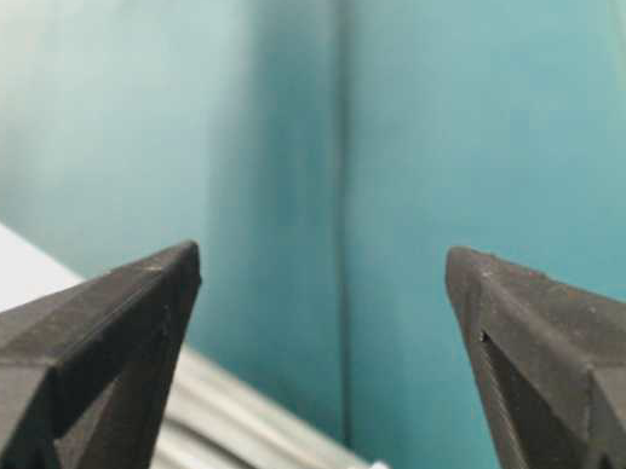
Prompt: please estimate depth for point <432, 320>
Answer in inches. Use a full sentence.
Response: From the viewpoint of this photo, point <432, 320> is 17.2 inches away.

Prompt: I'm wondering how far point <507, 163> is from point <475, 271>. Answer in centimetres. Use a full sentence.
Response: Measured point to point, point <475, 271> and point <507, 163> are 37.5 centimetres apart.

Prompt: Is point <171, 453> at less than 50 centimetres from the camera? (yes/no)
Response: Yes.

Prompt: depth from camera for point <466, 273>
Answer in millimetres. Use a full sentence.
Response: The distance between the lens and point <466, 273> is 141 millimetres.

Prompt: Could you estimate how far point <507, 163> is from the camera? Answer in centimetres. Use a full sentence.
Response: Point <507, 163> is at a depth of 49.5 centimetres.

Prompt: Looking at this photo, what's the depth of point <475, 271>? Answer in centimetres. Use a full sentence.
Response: The estimated depth of point <475, 271> from the camera is 13.5 centimetres.

